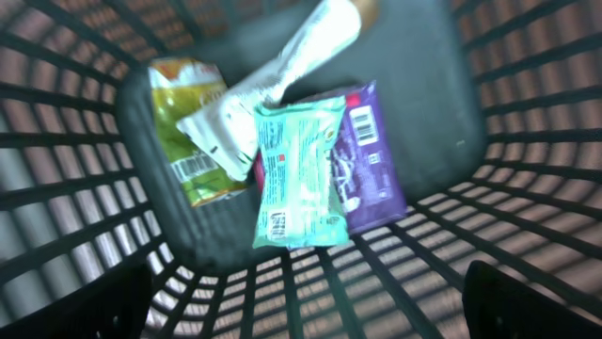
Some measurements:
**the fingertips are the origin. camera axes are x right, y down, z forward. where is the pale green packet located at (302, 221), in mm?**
(1, 9, 163)

